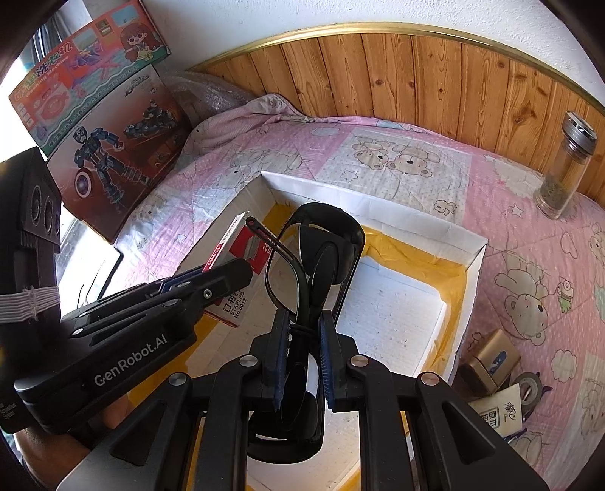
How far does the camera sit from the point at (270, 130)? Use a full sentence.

The range from the camera to the point at (270, 130) is 50.6 cm.

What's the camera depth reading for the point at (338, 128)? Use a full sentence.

The range from the camera to the point at (338, 128) is 45.0 cm.

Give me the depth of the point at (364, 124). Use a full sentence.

The z-distance from the camera to the point at (364, 124) is 43.3 cm.

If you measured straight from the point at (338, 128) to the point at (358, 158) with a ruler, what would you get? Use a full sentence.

The point at (358, 158) lies at a distance from the point at (338, 128) of about 12.6 cm.

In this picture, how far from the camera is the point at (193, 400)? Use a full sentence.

The photo places the point at (193, 400) at a depth of 5.9 cm.

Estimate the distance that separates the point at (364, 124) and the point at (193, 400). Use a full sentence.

A string stretched from the point at (364, 124) to the point at (193, 400) would measure 52.8 cm.

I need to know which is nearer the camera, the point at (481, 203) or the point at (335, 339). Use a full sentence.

Of the point at (481, 203) and the point at (335, 339), the one in front from the camera's view is the point at (335, 339).

